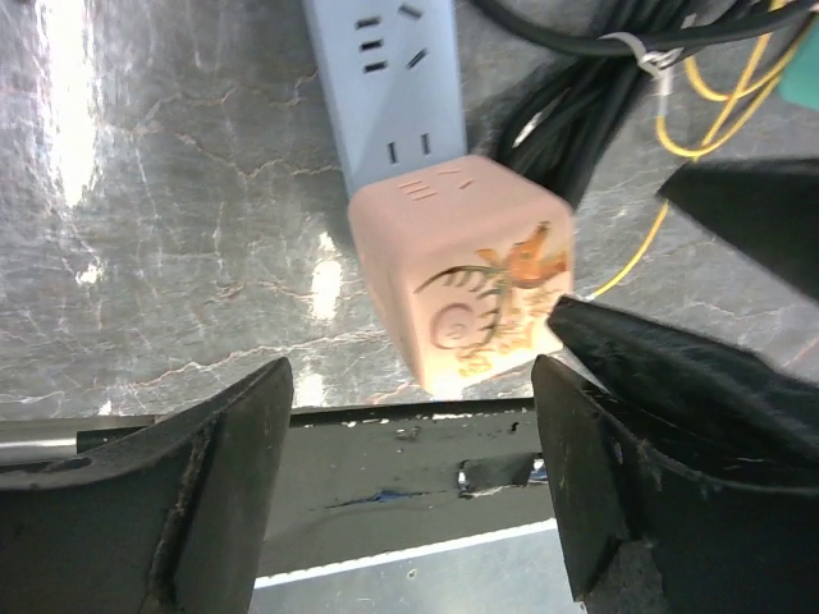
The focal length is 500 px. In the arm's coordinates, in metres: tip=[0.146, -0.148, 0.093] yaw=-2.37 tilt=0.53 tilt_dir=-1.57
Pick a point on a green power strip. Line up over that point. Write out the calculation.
Green power strip: pixel (800, 77)
Going straight down, the gripper lands at: (402, 358)
Offset right in the picture ≈ 0.237 m
Offset up in the picture ≈ 0.068 m
Picture right, in the arm's axes = (cos(yaw), sin(yaw)) = (cos(-2.37), sin(-2.37)) = (-0.717, -0.697)
Picture up, in the arm's axes = (-sin(yaw), cos(yaw)) = (0.697, -0.717)
Move = offset right * picture right + offset up * picture up = 0.237 * (-0.717, -0.697) + 0.068 * (0.697, -0.717) = (-0.123, -0.214) m
New position = tip + move = (0.146, -0.148) + (-0.123, -0.214) = (0.023, -0.362) m
Distance to move = sqrt((-0.123)^2 + (-0.214)^2) = 0.247 m
Lined up before moving (within 0.02 m)? 0.247 >= 0.02, so no
